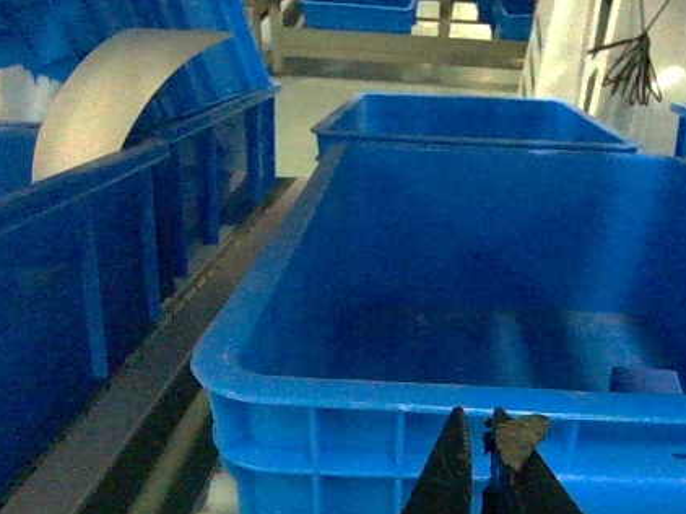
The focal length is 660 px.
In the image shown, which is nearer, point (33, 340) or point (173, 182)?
point (33, 340)

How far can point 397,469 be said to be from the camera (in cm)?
19.8

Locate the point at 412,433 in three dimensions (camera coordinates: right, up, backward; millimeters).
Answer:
(21, -53, -195)

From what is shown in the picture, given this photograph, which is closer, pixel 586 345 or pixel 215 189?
pixel 586 345

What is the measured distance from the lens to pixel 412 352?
1.823ft

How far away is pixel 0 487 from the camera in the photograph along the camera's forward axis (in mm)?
396

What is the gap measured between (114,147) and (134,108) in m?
0.036

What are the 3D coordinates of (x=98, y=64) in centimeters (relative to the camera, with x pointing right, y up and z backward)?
(-20.4, 16.2, -59.2)

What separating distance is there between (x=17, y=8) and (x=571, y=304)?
0.569 meters

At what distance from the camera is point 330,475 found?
20.0 cm

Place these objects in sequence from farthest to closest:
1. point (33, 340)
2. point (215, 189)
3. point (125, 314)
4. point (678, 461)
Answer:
1. point (215, 189)
2. point (125, 314)
3. point (33, 340)
4. point (678, 461)

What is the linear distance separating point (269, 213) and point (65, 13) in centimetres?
33.1

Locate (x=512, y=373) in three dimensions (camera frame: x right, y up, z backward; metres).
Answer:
(0.138, -0.095, -0.522)

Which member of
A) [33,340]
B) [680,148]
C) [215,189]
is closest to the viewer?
[33,340]

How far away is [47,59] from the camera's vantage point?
64.3 centimetres

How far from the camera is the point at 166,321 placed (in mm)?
611

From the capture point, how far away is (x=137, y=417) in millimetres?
444

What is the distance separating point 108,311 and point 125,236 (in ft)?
0.203

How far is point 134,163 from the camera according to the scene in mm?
525

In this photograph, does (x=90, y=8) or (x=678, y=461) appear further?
(x=90, y=8)

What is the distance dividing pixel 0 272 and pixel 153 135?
0.249 metres

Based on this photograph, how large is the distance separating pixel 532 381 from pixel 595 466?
33.9cm

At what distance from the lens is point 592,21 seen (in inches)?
49.24
